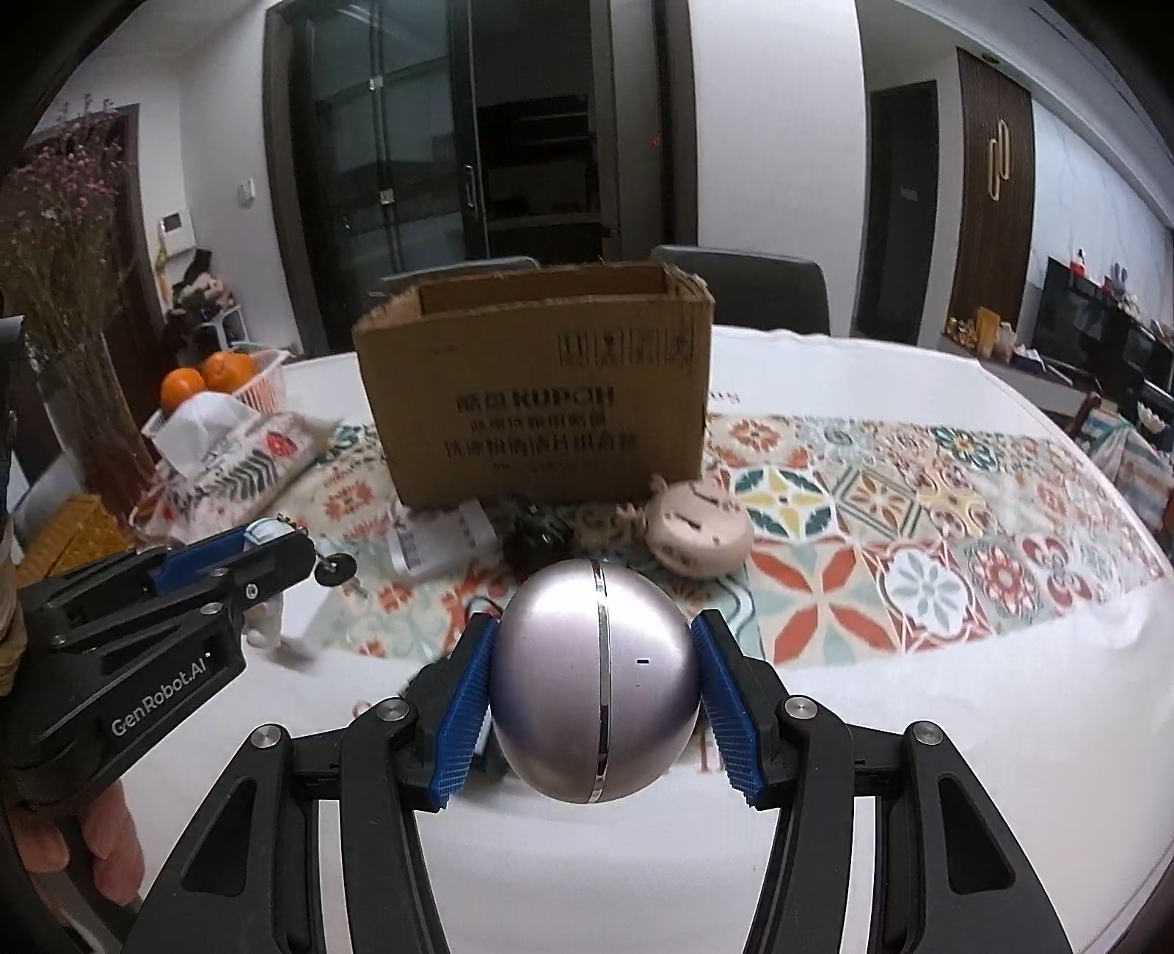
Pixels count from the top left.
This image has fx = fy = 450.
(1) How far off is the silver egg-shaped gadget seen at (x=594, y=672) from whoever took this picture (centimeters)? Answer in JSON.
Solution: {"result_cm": 9.3}
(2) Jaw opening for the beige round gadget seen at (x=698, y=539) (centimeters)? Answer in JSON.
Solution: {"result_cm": 6.7}
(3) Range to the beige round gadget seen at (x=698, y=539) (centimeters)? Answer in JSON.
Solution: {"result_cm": 25.5}
